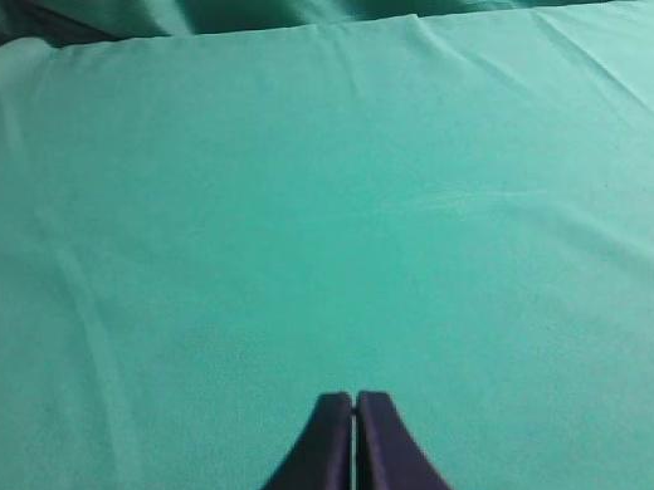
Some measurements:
how much to nudge the hand left or right for the green cloth at [478, 216]
Report lengths in centimeters.
7.6cm right.
What is the forward (approach-axis) distance from the jaw tips to the green cloth at [478, 216]? Report lengths in centimeters.
26.4cm.
